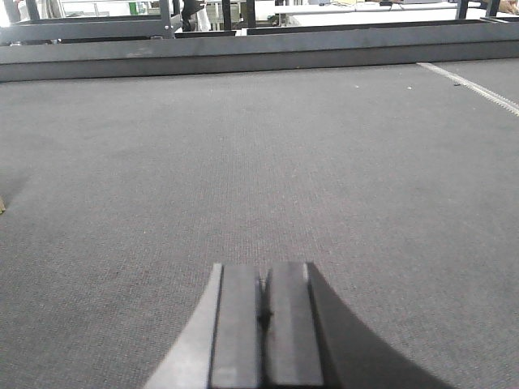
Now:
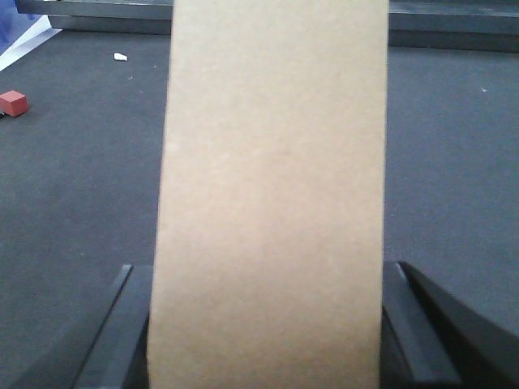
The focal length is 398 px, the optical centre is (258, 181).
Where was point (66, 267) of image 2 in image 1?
out of view
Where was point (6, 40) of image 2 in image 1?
out of view
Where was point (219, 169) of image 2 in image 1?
out of view
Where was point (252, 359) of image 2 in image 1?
out of view
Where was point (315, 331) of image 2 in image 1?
out of view
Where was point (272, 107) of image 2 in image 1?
out of view
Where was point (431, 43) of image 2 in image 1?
[300, 64]
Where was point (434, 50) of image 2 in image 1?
[304, 70]
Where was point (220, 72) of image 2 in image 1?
out of view
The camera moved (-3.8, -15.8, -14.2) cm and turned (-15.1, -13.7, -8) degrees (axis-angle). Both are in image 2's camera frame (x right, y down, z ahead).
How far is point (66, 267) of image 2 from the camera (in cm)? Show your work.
Match in image 1: out of view, so can't triangulate
Depth ~ 52.4 cm
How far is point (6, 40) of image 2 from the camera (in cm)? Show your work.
Match in image 1: out of view, so can't triangulate
Depth ~ 115.2 cm
